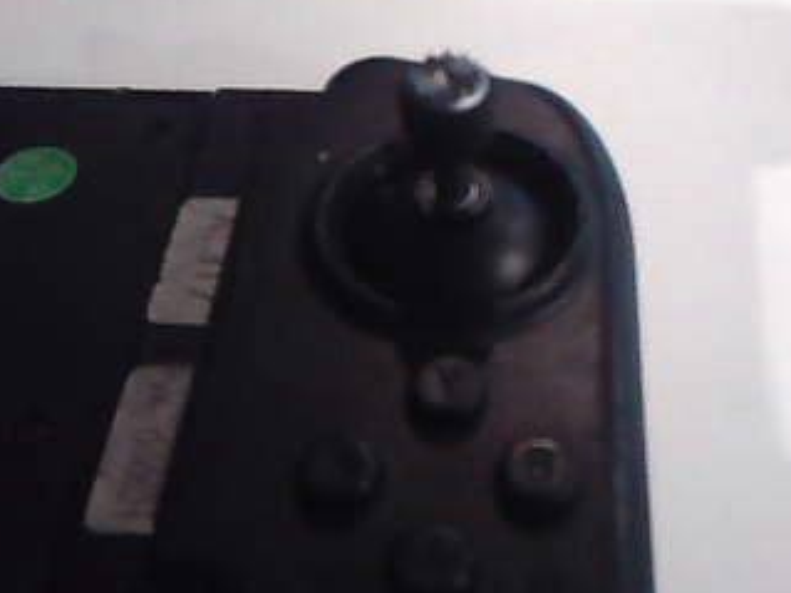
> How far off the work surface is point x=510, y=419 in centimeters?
It's 4.3 centimeters up.
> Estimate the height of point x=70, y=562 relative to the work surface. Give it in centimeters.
Its height is 3.3 centimeters.
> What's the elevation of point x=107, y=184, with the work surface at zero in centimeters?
It's 2.7 centimeters up.
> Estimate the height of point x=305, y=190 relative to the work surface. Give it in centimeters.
Its height is 3.9 centimeters.
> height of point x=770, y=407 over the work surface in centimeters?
It's 0.0 centimeters up.
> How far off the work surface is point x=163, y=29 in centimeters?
Its height is 0.0 centimeters.
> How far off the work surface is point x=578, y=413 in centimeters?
Its height is 4.3 centimeters.
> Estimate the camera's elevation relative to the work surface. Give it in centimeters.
It's 13.9 centimeters up.
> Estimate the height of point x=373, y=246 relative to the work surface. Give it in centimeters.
It's 4.3 centimeters up.
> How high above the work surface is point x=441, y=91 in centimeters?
Its height is 5.9 centimeters.
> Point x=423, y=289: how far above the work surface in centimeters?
It's 4.4 centimeters up.
